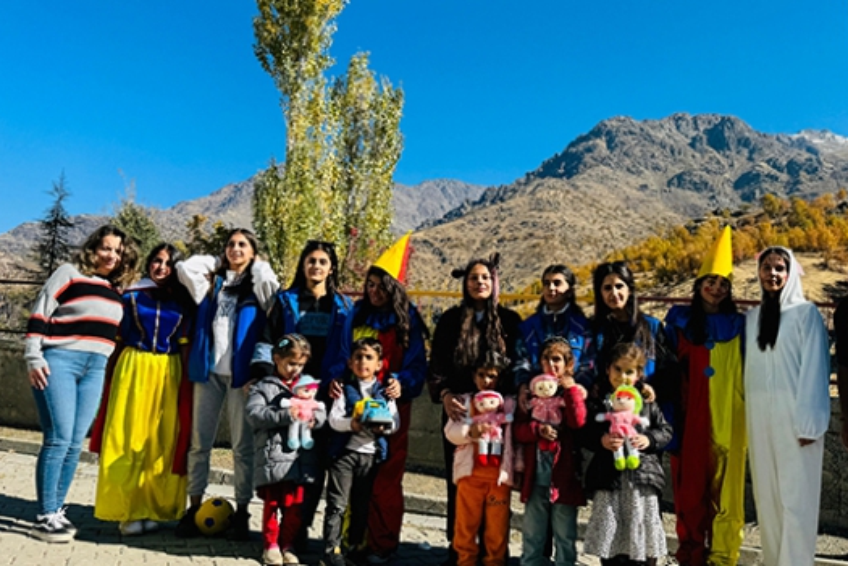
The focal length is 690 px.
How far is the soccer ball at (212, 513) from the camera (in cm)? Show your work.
Edges: (194, 514), (234, 514)
Actual size ≈ 27.1 cm
Size in the image = 234 - 194 = 40 px
Distance = focal length * actual size / size in the image = 690 * 27.1 / 40 = 467.5 cm
